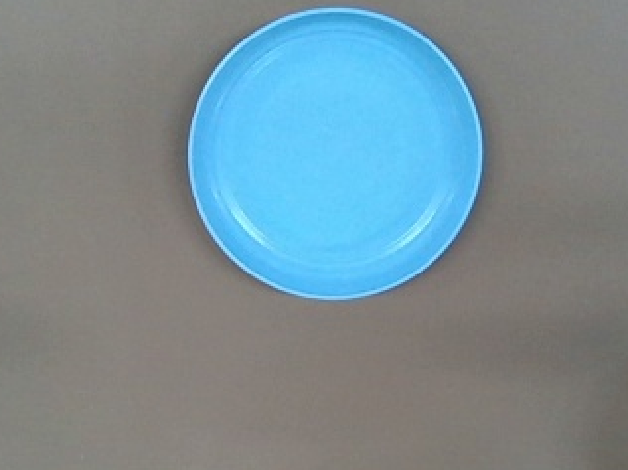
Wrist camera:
The breadth of the blue plate is about 19.6 cm.
The blue plate has a depth from the camera of 52.3 cm.
